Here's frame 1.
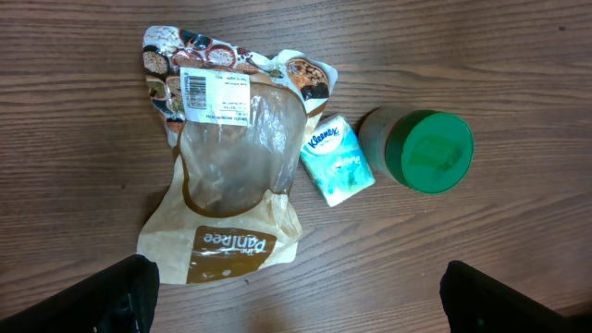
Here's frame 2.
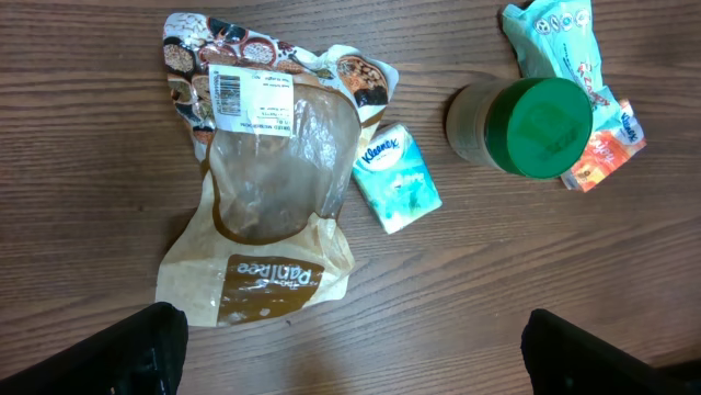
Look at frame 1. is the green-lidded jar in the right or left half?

right

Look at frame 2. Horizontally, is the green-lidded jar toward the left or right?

right

